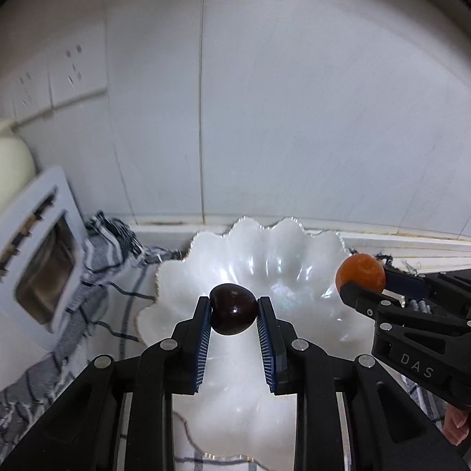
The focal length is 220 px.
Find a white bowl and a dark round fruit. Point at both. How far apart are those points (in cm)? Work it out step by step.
White bowl: at (233, 416), depth ≈ 16.3 cm
Dark round fruit: at (235, 308), depth ≈ 11.3 cm
Difference across the image ≈ 12.6 cm
Depth difference = 16.3 − 11.3 = 5.0 cm
Distance = √(difference across the image² + depth difference²) = √(12.6² + 5.0²) = 13.6 cm
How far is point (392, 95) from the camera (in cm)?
17.2
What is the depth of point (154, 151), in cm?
24.0
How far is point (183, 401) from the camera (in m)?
0.149
